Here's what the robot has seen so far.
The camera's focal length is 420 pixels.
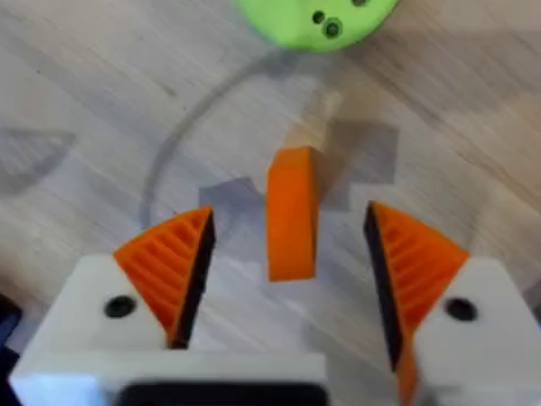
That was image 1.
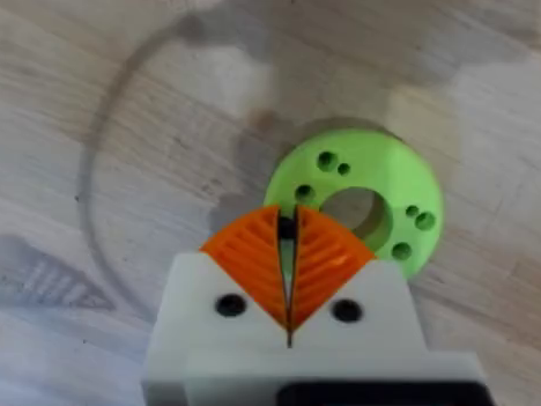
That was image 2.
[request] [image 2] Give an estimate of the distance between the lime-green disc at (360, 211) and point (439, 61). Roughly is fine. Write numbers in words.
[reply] Eight centimetres.
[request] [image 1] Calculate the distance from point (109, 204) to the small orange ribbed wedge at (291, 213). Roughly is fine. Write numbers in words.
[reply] Fifteen centimetres.
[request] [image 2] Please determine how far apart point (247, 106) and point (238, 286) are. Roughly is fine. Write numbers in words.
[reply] Nine centimetres.
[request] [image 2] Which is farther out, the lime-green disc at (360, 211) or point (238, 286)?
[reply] The lime-green disc at (360, 211).
